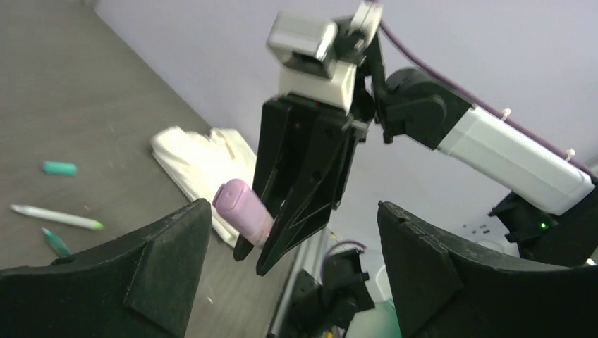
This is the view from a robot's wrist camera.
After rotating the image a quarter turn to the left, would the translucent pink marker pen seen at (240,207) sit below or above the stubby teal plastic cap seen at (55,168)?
above
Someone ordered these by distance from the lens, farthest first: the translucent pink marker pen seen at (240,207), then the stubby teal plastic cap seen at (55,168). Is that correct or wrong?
wrong
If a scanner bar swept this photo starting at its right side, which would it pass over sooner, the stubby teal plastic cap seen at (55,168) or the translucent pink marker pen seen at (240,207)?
the translucent pink marker pen
